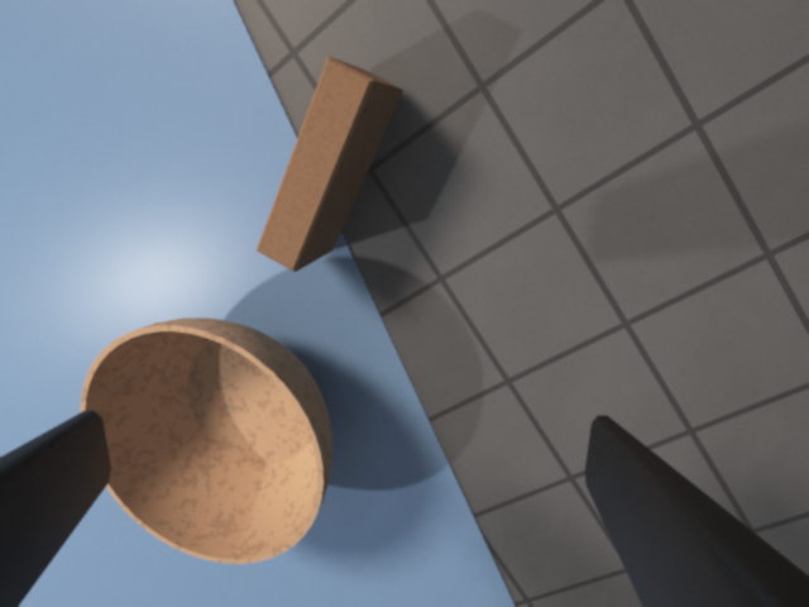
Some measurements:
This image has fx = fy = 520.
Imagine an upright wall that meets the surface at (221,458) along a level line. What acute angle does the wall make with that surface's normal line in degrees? 51 deg
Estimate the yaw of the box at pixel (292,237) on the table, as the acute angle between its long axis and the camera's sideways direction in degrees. 64 deg
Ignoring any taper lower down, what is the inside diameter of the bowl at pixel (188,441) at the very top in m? 0.087 metres
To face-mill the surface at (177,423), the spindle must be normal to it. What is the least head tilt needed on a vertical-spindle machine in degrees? 54 deg
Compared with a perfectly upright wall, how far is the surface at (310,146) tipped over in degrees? 90 deg
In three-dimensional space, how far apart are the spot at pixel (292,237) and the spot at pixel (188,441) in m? 0.113 metres
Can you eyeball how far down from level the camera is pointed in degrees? 67 deg
